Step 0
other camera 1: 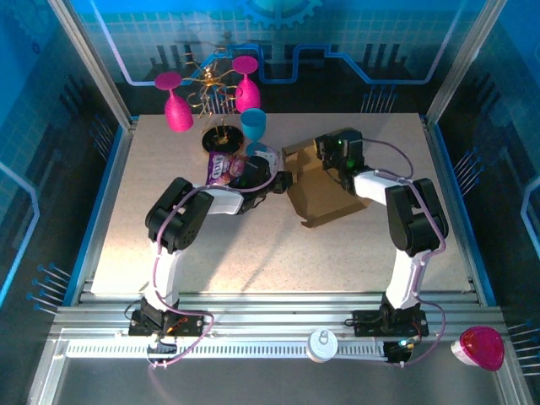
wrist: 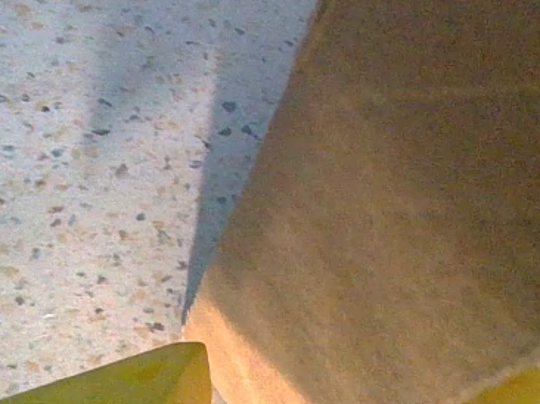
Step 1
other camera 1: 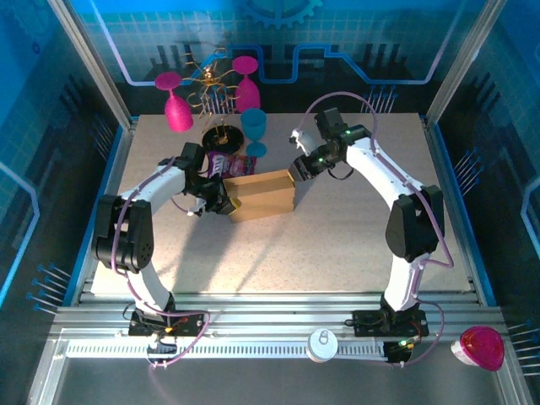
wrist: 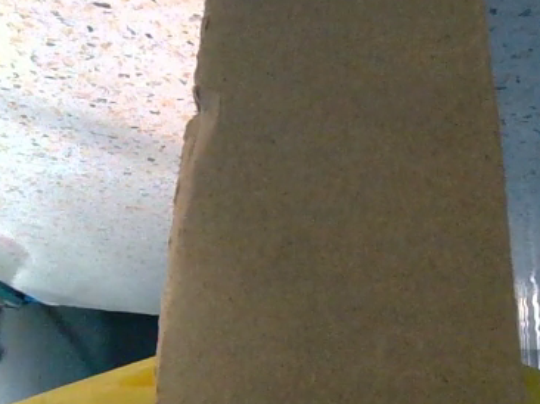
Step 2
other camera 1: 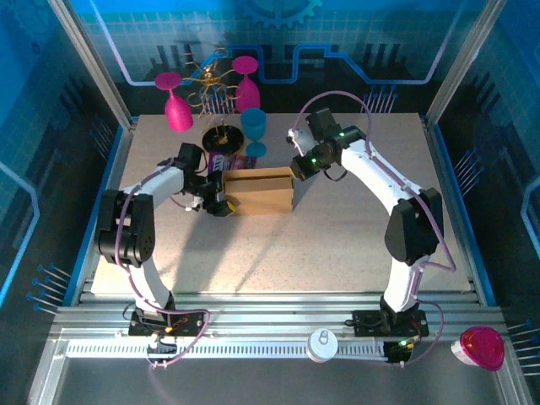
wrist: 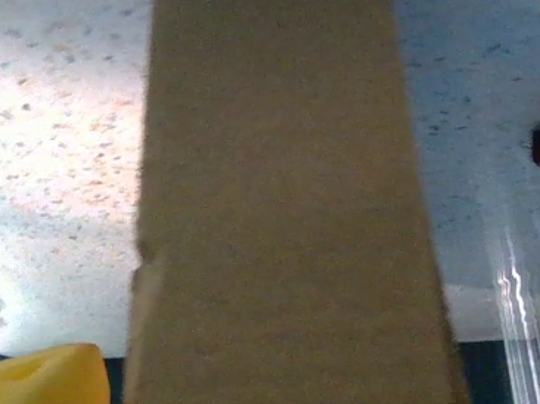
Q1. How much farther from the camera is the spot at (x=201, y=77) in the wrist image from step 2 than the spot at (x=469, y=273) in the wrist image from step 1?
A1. 28 millimetres.

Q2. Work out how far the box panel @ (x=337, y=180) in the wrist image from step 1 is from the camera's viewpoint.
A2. Approx. 70 millimetres.

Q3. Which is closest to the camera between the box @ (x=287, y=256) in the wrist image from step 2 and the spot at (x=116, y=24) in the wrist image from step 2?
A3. The box @ (x=287, y=256) in the wrist image from step 2.

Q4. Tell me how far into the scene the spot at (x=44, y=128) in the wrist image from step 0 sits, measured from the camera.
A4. Approx. 144 millimetres.

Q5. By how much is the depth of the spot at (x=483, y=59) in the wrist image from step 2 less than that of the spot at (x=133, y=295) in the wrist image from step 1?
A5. 490 millimetres.

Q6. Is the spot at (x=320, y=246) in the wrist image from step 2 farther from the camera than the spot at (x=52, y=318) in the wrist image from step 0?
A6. Nope.

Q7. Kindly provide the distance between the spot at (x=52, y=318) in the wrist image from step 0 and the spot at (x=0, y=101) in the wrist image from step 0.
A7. Approx. 55 millimetres.

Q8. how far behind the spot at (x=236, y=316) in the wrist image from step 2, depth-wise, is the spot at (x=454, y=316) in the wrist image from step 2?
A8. Approx. 454 millimetres.

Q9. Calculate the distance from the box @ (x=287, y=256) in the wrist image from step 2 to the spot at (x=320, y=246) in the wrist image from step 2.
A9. Approx. 5 millimetres.

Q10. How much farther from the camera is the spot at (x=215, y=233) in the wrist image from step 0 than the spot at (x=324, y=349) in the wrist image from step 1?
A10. 85 millimetres.

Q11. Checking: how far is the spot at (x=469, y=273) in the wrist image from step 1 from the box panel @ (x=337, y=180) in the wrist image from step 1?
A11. Approx. 19 millimetres.

